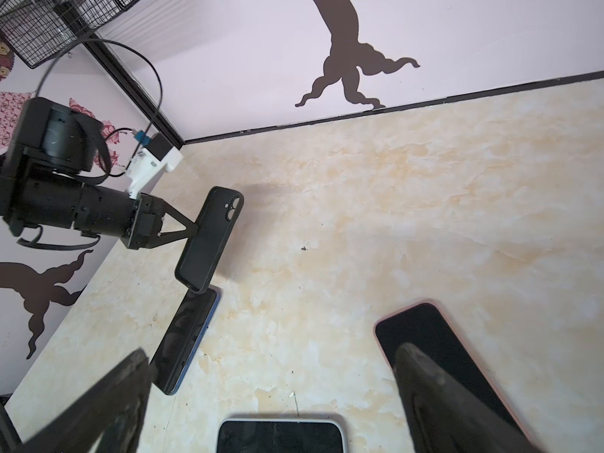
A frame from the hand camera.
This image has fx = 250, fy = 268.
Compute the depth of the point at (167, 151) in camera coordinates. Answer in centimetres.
32.7 cm
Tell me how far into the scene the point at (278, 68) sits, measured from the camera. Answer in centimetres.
53.9 cm
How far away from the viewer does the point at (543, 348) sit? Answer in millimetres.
259 mm
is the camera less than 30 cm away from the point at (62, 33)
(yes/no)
no
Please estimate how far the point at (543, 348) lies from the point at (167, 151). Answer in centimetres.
45.1 cm
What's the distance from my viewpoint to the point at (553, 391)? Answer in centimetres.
24.4 cm
